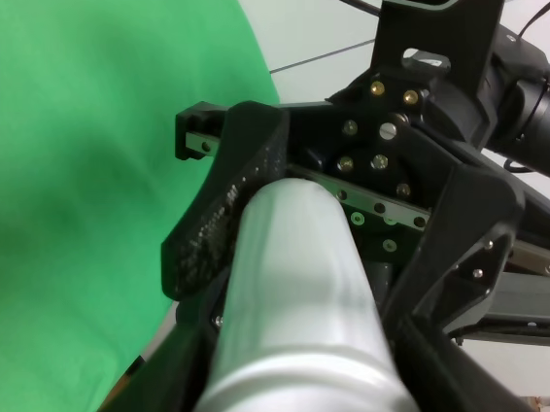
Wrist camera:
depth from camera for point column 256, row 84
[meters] Estimated at 0.694m.
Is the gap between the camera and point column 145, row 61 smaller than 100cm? Yes
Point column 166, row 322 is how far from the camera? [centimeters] 50.8cm from the camera.
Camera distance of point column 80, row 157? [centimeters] The camera is 44.2cm from point column 80, row 157.
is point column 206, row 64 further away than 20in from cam Yes
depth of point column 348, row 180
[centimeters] I'd estimate 23.2cm.
